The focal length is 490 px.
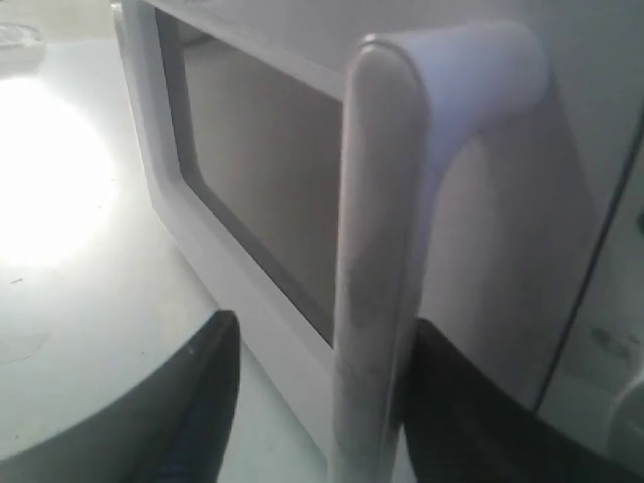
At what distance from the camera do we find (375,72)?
7.7 cm

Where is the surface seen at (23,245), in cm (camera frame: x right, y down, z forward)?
(-22.7, 1.9, 38.2)

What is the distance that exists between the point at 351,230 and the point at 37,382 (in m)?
0.259

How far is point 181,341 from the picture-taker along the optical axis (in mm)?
299

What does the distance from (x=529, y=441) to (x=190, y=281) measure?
0.990ft

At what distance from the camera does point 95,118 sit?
0.603m

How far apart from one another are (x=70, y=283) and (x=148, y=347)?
0.091 metres

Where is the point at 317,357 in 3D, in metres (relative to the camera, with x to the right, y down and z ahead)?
(-0.001, 0.059, 0.213)

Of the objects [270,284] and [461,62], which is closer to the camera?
[461,62]

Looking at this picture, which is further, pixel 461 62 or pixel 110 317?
pixel 110 317

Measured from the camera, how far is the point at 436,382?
9.0 cm

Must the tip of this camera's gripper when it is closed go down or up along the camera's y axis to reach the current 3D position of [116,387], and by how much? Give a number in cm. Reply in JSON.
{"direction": "down", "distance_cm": 6.0}

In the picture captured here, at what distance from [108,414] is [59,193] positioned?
1.404ft

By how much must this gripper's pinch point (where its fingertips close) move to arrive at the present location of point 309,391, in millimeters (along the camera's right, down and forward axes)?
(-4, 44, 100)

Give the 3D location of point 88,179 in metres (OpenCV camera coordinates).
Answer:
(-0.219, -0.038, 0.472)

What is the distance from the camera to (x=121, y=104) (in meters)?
0.643

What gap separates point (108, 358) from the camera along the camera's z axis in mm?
289

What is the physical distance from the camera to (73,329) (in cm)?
30.8

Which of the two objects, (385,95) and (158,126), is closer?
(385,95)

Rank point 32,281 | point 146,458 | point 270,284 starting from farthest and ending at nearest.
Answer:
point 32,281, point 270,284, point 146,458

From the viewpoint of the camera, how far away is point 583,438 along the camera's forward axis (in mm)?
101

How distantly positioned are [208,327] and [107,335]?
0.232 metres

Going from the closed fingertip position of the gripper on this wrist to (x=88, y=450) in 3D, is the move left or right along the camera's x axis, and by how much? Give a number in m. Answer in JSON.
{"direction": "left", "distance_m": 0.029}

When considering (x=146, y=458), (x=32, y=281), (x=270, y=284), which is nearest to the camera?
(x=146, y=458)

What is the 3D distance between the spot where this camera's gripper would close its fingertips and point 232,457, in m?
0.150

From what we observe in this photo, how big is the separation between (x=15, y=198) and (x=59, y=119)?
0.195 metres

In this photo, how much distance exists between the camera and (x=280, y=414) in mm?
258
